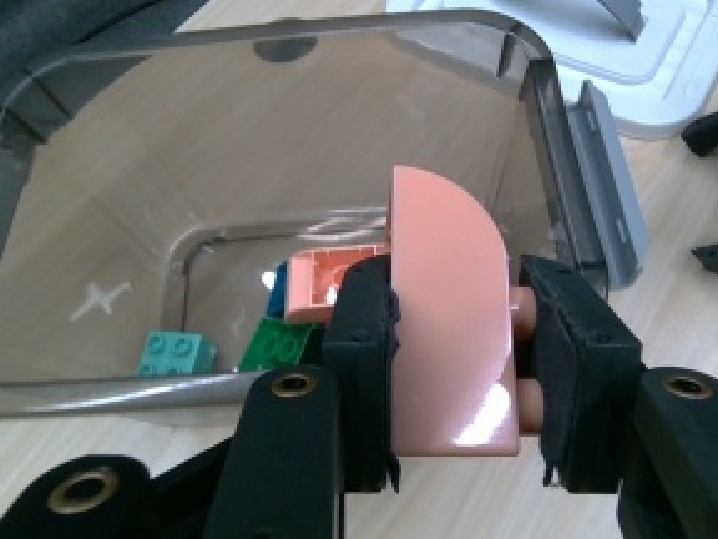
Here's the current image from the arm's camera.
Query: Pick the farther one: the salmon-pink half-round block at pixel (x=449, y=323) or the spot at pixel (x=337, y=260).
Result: the spot at pixel (x=337, y=260)
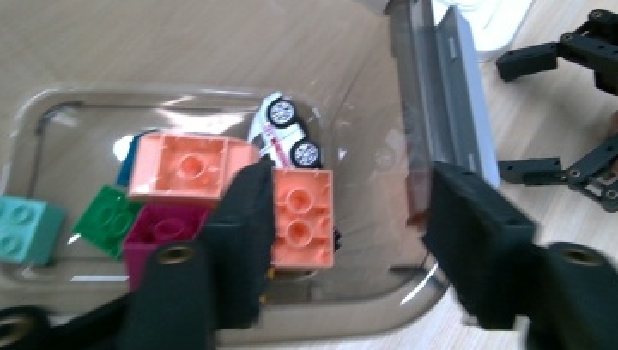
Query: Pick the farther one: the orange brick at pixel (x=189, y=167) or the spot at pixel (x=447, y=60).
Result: the orange brick at pixel (x=189, y=167)
